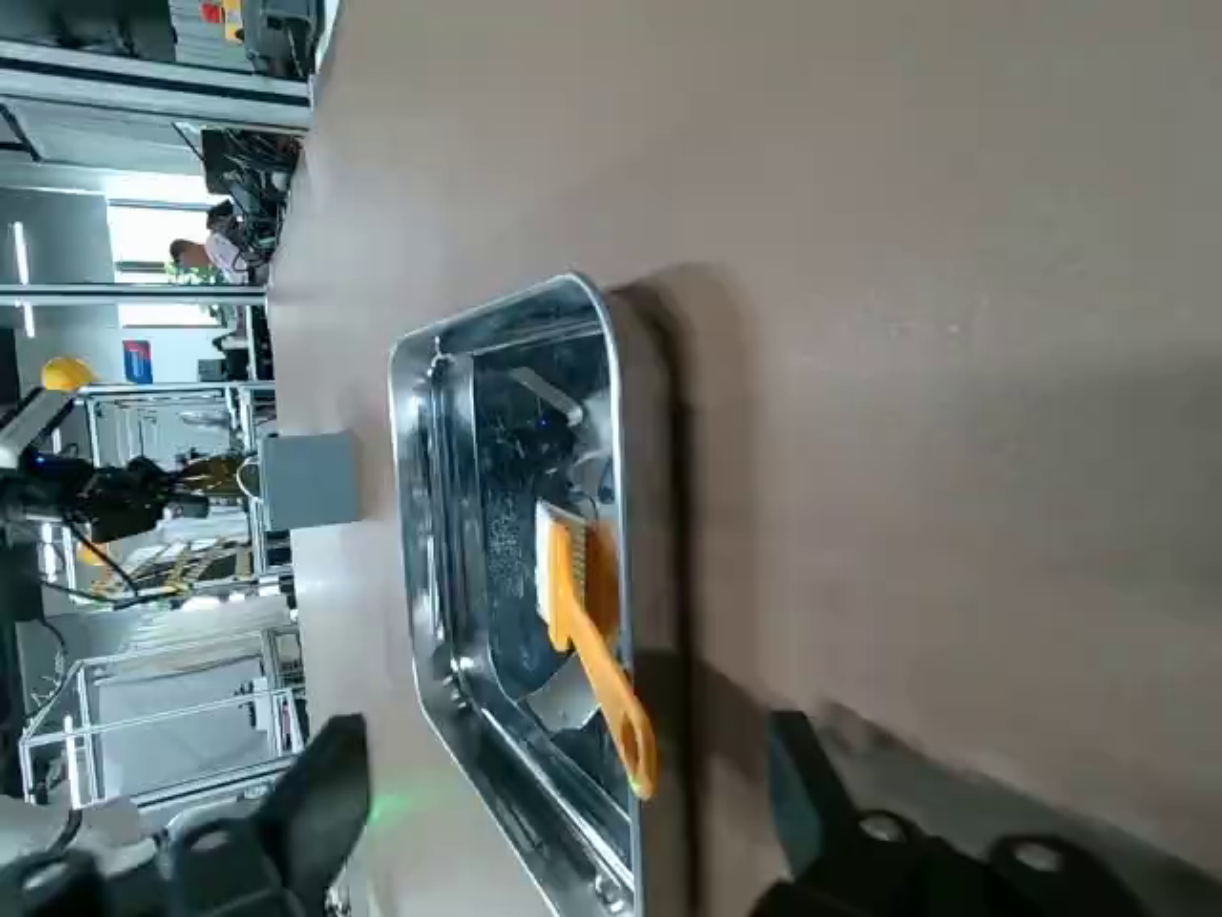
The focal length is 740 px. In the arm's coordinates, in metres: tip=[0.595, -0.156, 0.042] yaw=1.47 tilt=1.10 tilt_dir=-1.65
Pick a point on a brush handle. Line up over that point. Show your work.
Brush handle: pixel (606, 667)
Spot straight below the gripper: (747, 678)
Gap right in the image ≈ -0.027 m
Gap up in the image ≈ -0.003 m
Image right, in the arm's axes = (cos(yaw), sin(yaw)) = (cos(1.47), sin(1.47)) = (0.101, 0.995)
Image up, in the arm's axes = (-sin(yaw), cos(yaw)) = (-0.995, 0.101)
Move = gap right * image right + gap up * image up = -0.027 * (0.101, 0.995) + (-0.003) * (-0.995, 0.101) = (0.000, -0.027) m
Goal = tip + move = (0.595, -0.156) + (0.000, -0.027) = (0.595, -0.183) m
Distance to move = sqrt(0.000^2 + (-0.027)^2) = 0.027 m
Lined up before the move (within 0.02 m)? 0.027 >= 0.02, so no
